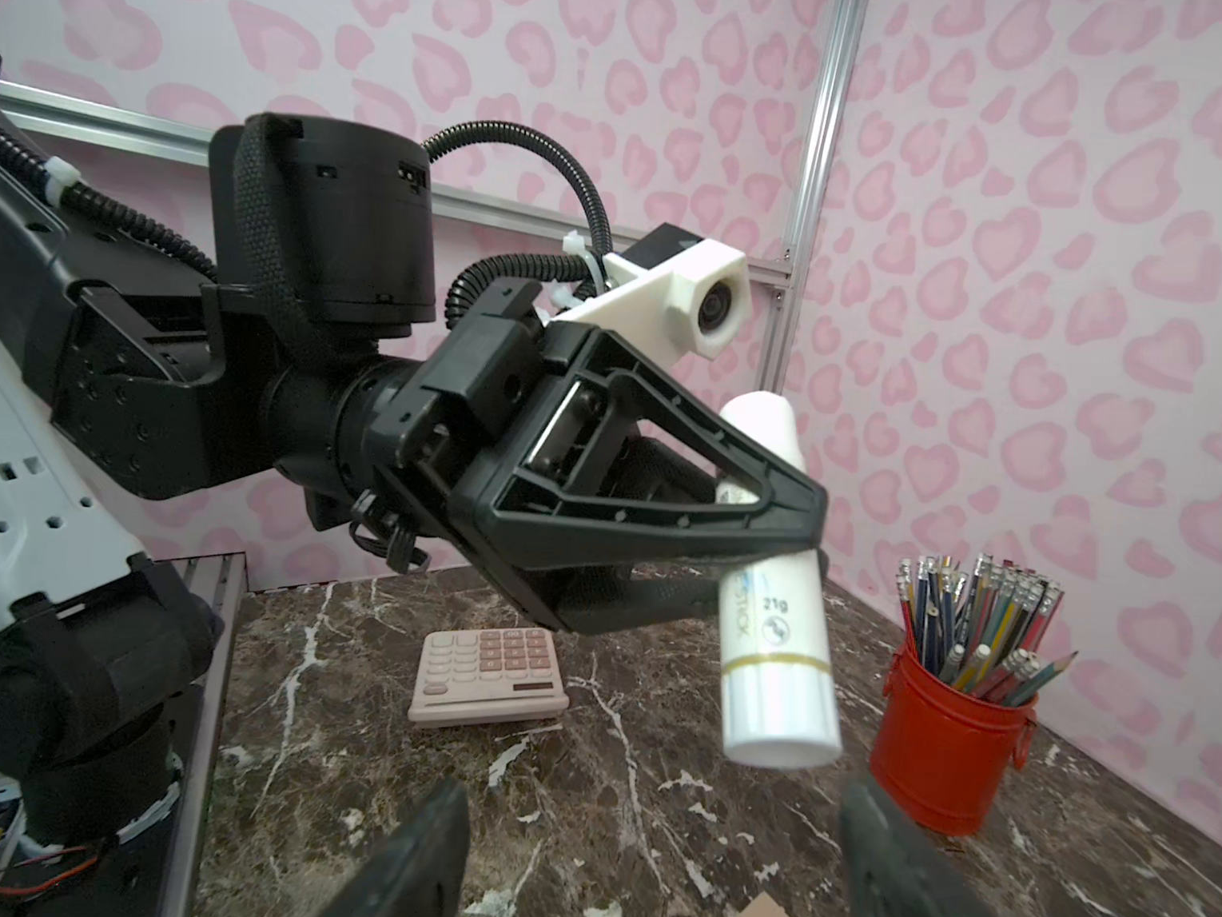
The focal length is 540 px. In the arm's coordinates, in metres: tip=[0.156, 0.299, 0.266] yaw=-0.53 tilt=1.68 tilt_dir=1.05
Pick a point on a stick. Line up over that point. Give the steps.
Stick: pixel (778, 644)
Spot straight below the gripper: below the picture
Gap right in the picture ≈ 0.027 m
Gap up in the picture ≈ 0.024 m
Picture right, in the arm's axes = (cos(yaw), sin(yaw)) = (cos(-0.53), sin(-0.53)) = (0.863, -0.506)
Picture up, in the arm's axes = (-sin(yaw), cos(yaw)) = (0.506, 0.863)
Move = gap right * picture right + gap up * picture up = 0.027 * (0.863, -0.506) + 0.024 * (0.506, 0.863) = (0.035, 0.007) m
Goal = tip + move = (0.156, 0.299) + (0.035, 0.007) = (0.191, 0.306) m
Length of the move = sqrt(0.035^2 + 0.007^2) = 0.036 m
Lined up already (within 0.02 m)? 0.036 >= 0.02, so no
